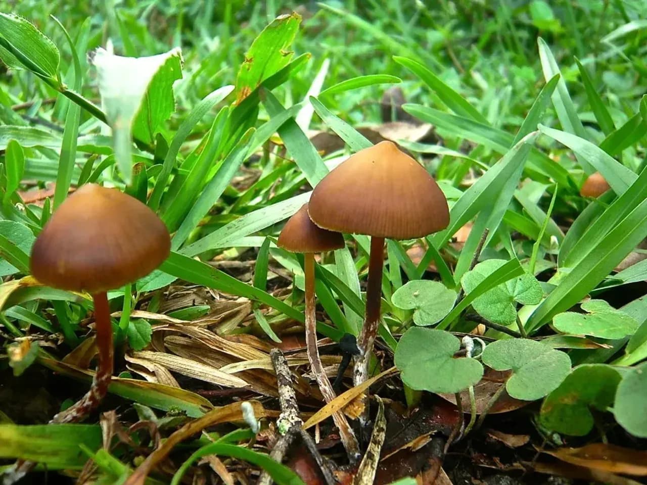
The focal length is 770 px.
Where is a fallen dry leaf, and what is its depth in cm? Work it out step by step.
Pixel: (345, 399)
Edges: (303, 426), (395, 368)
Size in the image = √((395 - 303)² + (426 - 368)²) = 109 px
True size ≈ 2.4 cm
Depth = focal length × true size / size in the image = 770 × 2.4 / 109 = 17.0 cm
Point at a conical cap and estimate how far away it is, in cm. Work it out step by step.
Pixel: (99, 242)
Edges: (32, 257), (165, 226)
Size in the image = √((165 - 32)² + (257 - 226)²) = 137 px
True size ≈ 2.6 cm
Depth = focal length × true size / size in the image = 770 × 2.6 / 137 = 14.6 cm
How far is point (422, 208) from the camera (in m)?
0.164
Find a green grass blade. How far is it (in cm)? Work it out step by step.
Pixel: (69, 131)
Edges: (55, 209), (86, 23)
Size in the image = √((86 - 55)² + (209 - 23)²) = 189 px
True size ≈ 5.0 cm
Depth = focal length × true size / size in the image = 770 × 5.0 / 189 = 20.4 cm
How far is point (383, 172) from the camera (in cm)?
16.6
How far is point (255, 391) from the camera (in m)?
0.179
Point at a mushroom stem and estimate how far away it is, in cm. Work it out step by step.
Pixel: (317, 359)
Edges: (303, 254), (352, 461)
Size in the image = √((352 - 303)² + (461 - 254)²) = 213 px
True size ≈ 5.0 cm
Depth = focal length × true size / size in the image = 770 × 5.0 / 213 = 18.1 cm
